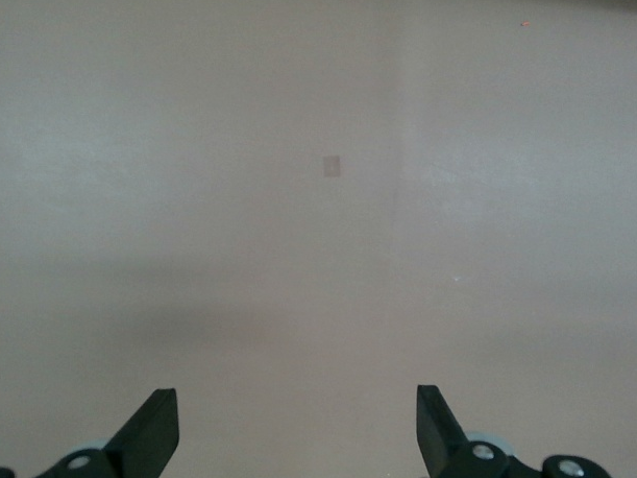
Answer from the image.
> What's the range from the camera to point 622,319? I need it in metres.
Around 0.597 metres.
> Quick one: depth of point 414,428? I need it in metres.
Around 0.609 metres.
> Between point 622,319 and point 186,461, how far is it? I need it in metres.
About 0.697 metres.
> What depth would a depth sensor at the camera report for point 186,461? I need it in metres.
Estimated at 0.613 metres.
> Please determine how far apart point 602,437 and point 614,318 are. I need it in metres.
Roughly 0.188 metres in a straight line.
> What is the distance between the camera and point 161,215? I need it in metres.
About 0.580 metres from the camera.
